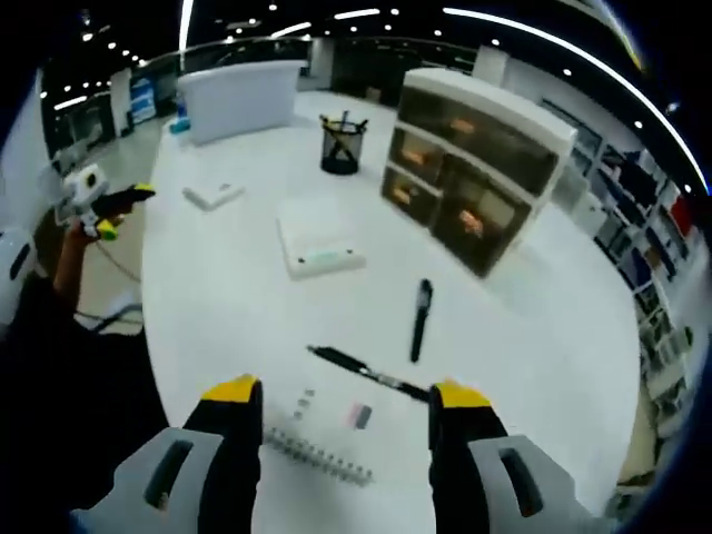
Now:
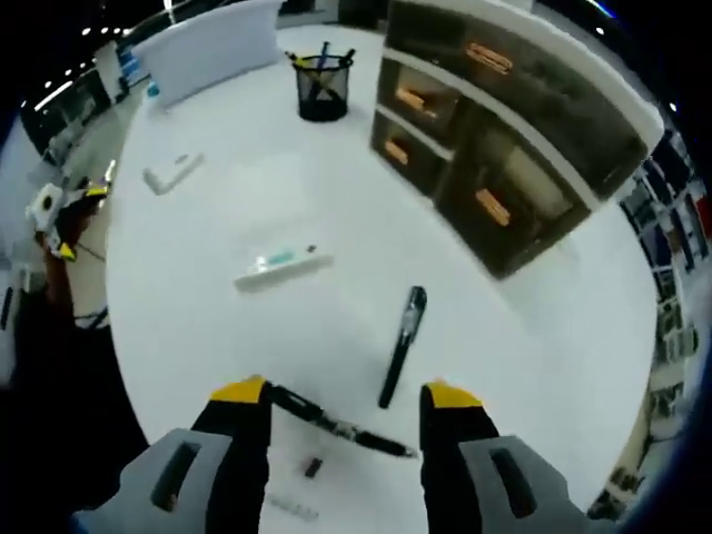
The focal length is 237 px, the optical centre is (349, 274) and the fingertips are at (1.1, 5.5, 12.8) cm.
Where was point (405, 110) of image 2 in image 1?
[408, 165]
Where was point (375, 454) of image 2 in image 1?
[414, 402]
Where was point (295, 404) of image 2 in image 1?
[345, 357]
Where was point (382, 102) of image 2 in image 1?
[391, 160]
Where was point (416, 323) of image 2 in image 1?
[428, 302]
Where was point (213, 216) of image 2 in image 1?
[260, 230]
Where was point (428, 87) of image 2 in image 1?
[424, 148]
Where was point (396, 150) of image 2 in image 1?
[402, 194]
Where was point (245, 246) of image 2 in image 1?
[297, 247]
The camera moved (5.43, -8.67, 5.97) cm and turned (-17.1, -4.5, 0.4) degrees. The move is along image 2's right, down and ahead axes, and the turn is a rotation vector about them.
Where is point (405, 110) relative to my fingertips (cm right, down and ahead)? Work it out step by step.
Match in image 1: (408, 165)
Lens distortion: too large to triangulate
Estimated depth ≈ 18.3 cm
Right of the camera ≈ 5.4 cm
Down from the camera ≈ -15.9 cm
Offset = (right, down, depth) - fingertips = (5.4, -15.9, 18.3) - (1.1, 5.5, 12.8) = (4.3, -21.4, 5.5) cm
If I closed now, would that point be between the fingertips? no
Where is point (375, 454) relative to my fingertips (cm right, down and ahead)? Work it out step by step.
Match in image 1: (414, 402)
Lens distortion: too large to triangulate
Estimated depth ≈ 14.8 cm
Right of the camera ≈ 2.1 cm
Down from the camera ≈ 14.4 cm
Offset = (right, down, depth) - fingertips = (2.1, 14.4, 14.8) - (1.1, 5.5, 12.8) = (1.0, 8.9, 2.0) cm
If I closed now, would that point be between the fingertips? no
